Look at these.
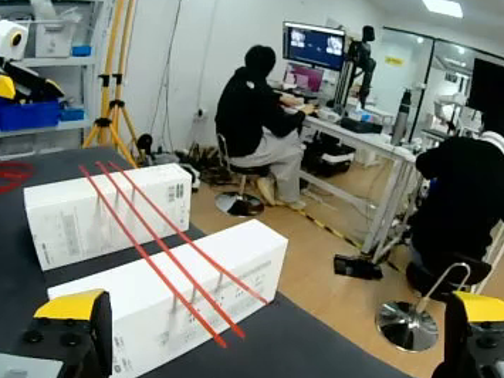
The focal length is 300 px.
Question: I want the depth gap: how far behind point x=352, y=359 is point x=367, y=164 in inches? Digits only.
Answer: 137.9

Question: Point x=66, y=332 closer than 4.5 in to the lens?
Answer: Yes.

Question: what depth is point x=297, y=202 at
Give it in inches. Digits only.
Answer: 92.1

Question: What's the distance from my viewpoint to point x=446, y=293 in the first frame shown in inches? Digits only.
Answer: 39.4

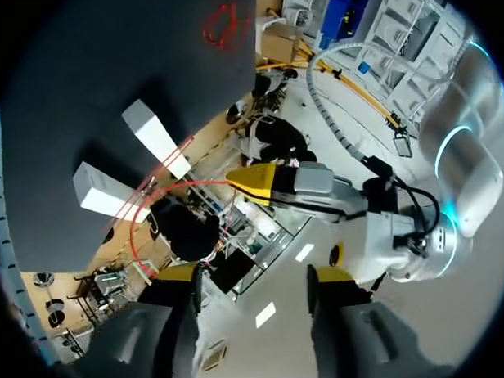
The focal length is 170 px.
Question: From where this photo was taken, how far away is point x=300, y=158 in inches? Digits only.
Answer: 72.8

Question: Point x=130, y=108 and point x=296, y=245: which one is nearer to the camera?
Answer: point x=130, y=108

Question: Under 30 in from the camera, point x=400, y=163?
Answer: No.

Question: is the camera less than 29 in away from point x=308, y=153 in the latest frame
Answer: No.

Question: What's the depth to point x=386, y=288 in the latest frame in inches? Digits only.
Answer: 44.9

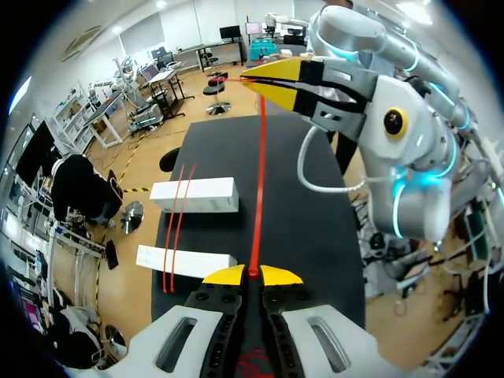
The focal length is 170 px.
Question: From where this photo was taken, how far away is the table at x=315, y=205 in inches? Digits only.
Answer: 21.2

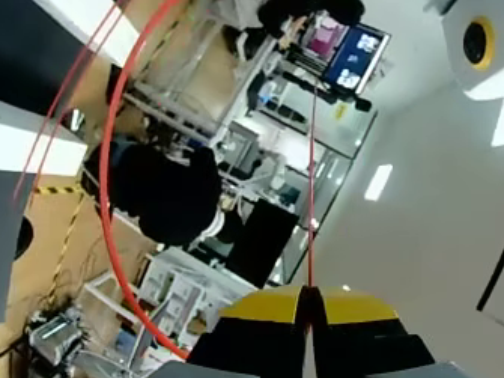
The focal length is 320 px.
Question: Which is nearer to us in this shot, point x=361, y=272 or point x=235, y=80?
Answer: point x=361, y=272

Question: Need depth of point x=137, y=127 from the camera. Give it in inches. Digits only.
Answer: 96.2

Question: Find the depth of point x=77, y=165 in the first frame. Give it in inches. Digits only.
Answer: 27.0

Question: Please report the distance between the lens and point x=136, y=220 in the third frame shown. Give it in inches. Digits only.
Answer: 54.5

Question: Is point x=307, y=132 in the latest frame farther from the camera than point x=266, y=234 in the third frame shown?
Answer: Yes.

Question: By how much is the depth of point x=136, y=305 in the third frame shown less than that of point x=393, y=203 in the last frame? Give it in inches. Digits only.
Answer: 109.0

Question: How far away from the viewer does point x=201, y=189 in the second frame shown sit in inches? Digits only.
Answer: 83.3

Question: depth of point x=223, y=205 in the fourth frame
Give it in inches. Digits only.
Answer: 88.1

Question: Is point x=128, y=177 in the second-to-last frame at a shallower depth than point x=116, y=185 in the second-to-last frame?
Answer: No.

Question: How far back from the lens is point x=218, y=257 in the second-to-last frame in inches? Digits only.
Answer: 14.3

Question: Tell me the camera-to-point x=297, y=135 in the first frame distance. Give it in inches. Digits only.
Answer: 80.9

